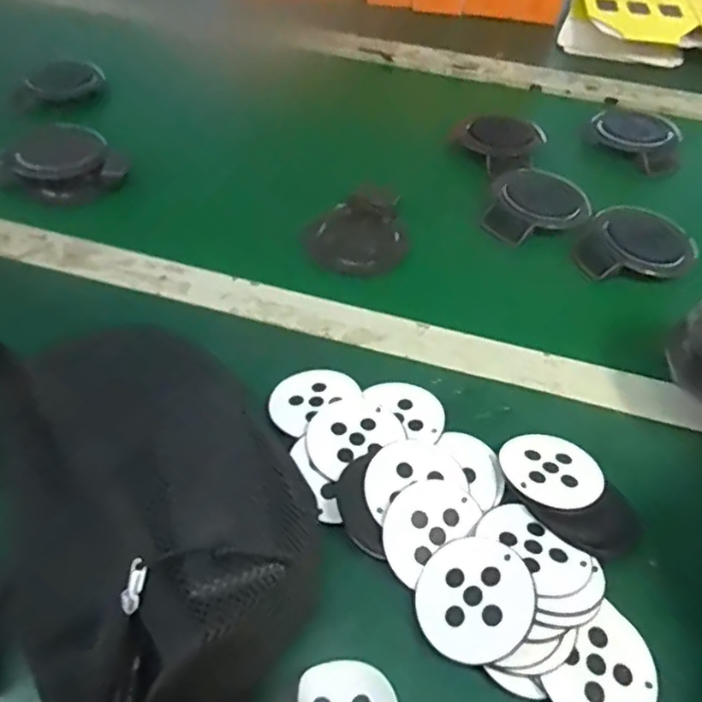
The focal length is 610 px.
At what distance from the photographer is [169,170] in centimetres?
67.7

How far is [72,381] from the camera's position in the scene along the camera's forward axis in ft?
1.152

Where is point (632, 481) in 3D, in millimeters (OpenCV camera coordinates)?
(173, 80, 373)

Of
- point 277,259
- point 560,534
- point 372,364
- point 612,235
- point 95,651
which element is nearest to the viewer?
point 95,651

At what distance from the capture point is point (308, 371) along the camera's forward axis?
0.425m

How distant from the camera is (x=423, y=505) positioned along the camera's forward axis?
1.150 ft

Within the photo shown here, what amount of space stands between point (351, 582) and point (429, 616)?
45 millimetres

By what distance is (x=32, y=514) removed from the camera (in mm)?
301

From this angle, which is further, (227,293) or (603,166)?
(603,166)

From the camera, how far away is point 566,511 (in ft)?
1.156

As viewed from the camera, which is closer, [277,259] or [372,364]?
[372,364]

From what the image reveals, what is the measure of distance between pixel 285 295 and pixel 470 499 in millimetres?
216

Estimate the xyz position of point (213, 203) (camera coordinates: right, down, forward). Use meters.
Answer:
(-0.162, -0.174, 0.716)

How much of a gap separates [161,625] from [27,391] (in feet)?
0.542

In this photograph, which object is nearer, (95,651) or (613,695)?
(95,651)

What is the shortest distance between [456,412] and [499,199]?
0.231 meters

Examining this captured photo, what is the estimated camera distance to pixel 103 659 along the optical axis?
25.6 centimetres

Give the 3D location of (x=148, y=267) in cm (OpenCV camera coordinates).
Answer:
(-16.3, -6.7, 48.8)

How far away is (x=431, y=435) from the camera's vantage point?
1.282 feet

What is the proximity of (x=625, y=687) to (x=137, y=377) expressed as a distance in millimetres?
306

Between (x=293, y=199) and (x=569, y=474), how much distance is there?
51.1cm

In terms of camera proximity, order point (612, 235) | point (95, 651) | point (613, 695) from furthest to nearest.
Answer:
point (612, 235) > point (613, 695) > point (95, 651)

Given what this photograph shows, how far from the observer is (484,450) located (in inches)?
15.32
